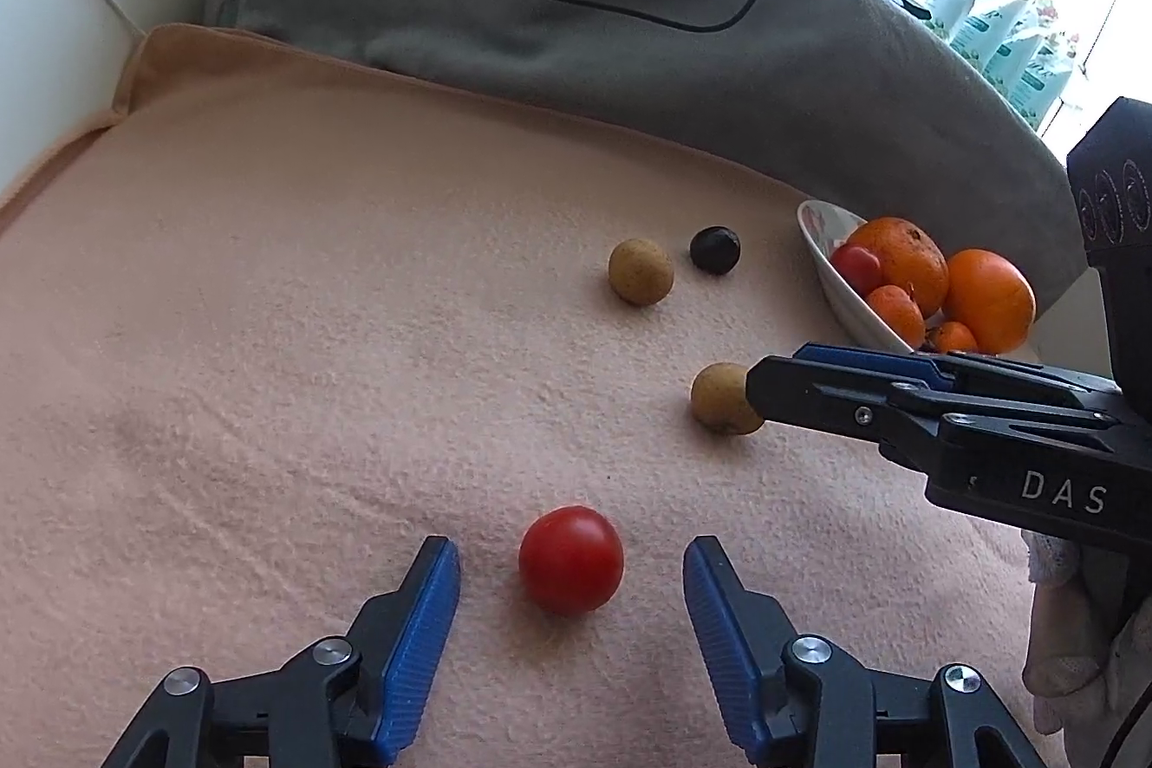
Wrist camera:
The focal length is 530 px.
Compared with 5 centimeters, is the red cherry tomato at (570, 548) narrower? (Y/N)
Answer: Y
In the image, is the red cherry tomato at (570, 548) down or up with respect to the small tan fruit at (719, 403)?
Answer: down
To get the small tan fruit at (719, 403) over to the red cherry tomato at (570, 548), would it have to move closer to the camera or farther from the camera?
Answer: closer
